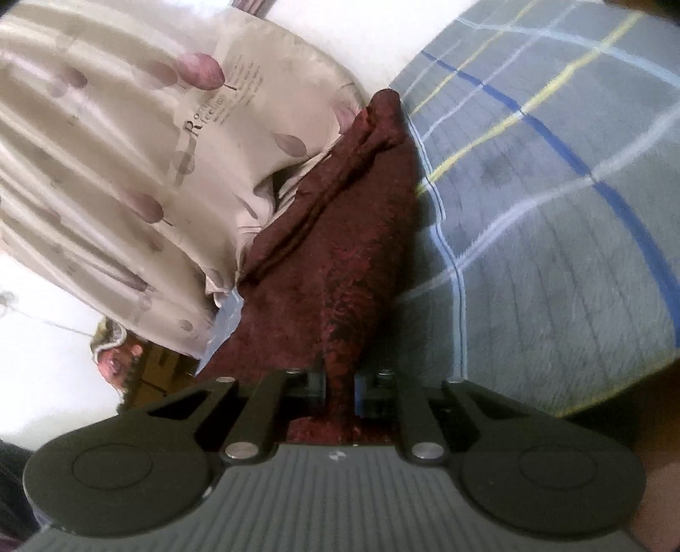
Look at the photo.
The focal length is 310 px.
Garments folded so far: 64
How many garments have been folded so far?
So far, 64 garments have been folded.
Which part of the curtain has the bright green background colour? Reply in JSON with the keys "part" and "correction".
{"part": null, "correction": "The curtain's background is beige, not bright green."}
Work out how far the point at (496,263) is from the camera's viewpoint. (Unit: centimeters) A rough figure will do. Answer in a sentence.
It's 15 centimetres away.
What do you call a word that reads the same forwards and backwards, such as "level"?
A word that reads the same in both directions is called a palindrome.
The point at (135,387) — depth (centimeters)? A rough figure will do. Tell me briefly.
About 119 centimetres.
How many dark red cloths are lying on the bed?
Just one.
Now find how far the point at (135,387) is from the point at (576,211). (Unit: centimeters) A rough figure will do. Tell me briefly.
~159 centimetres
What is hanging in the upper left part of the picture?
It is a beige curtain with a printed pattern on it.
